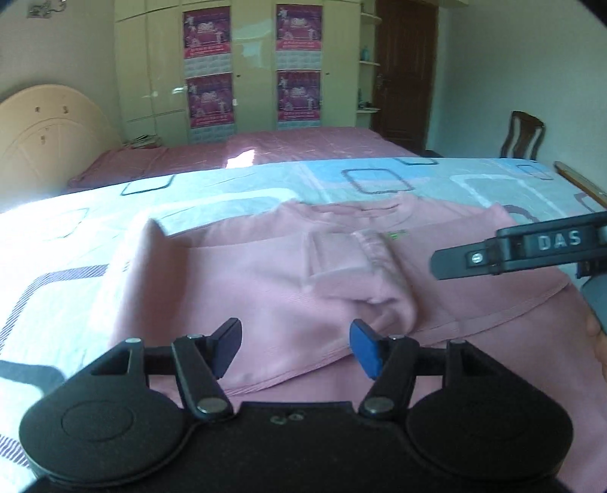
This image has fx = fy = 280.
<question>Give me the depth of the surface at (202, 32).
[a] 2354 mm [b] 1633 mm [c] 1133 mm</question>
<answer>[b]</answer>
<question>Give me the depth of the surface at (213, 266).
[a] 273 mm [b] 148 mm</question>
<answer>[a]</answer>
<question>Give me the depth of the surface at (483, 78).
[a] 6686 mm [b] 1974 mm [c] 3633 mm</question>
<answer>[b]</answer>
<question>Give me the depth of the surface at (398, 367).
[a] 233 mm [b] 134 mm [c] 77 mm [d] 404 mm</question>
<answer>[c]</answer>
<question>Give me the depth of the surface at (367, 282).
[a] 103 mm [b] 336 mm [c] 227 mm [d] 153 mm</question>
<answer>[c]</answer>
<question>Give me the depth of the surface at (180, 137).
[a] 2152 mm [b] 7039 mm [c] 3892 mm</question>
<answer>[a]</answer>
